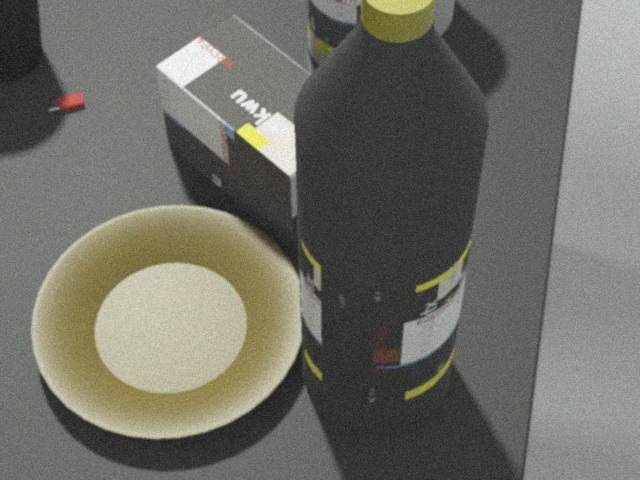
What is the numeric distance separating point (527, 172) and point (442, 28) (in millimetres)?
136

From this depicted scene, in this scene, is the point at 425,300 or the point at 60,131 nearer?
the point at 425,300

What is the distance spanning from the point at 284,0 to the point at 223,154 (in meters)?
0.188

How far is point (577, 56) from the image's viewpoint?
2.108 meters

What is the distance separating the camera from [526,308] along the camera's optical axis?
79.8cm

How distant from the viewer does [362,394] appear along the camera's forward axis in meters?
0.710

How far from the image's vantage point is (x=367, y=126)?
547mm

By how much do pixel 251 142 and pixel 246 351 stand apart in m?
0.125

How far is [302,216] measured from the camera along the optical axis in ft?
2.034

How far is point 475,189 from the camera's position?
0.597 metres

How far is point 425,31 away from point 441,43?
0.071 feet

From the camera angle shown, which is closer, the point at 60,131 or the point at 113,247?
the point at 113,247

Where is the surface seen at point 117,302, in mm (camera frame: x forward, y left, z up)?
(798, 125, -39)

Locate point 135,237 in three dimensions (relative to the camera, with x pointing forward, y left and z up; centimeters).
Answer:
(81.6, 11.6, 0.2)

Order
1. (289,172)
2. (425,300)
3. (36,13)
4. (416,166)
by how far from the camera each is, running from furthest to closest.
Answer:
(36,13) → (289,172) → (425,300) → (416,166)

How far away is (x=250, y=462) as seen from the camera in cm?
74.0

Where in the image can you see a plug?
(67,103)

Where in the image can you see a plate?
(167, 321)

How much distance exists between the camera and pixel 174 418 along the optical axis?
0.741m
